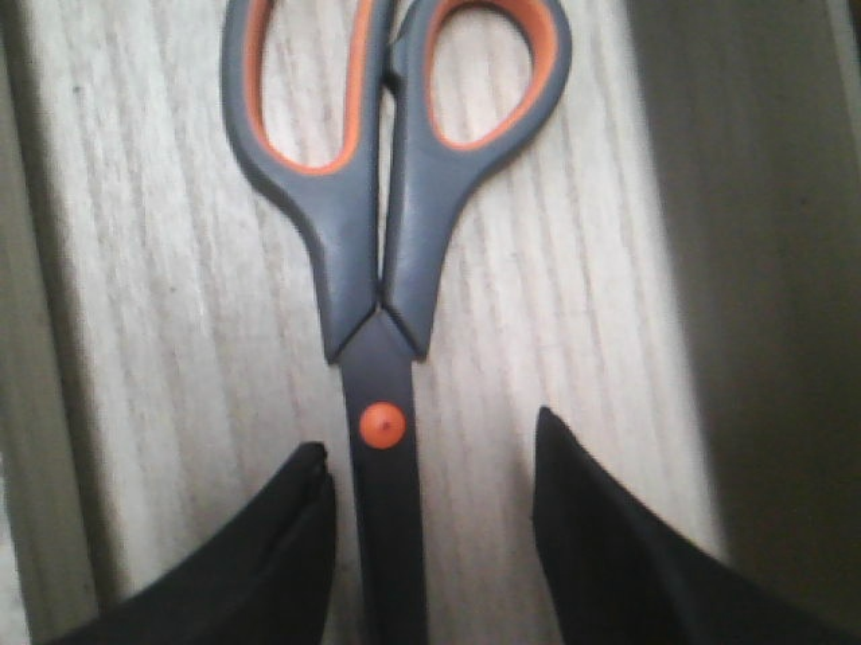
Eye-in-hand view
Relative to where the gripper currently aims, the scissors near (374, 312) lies 1 cm to the left and 2 cm up.
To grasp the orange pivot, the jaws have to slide left.
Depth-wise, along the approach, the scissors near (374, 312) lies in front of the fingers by 4 cm.
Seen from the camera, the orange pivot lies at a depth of 14 cm.
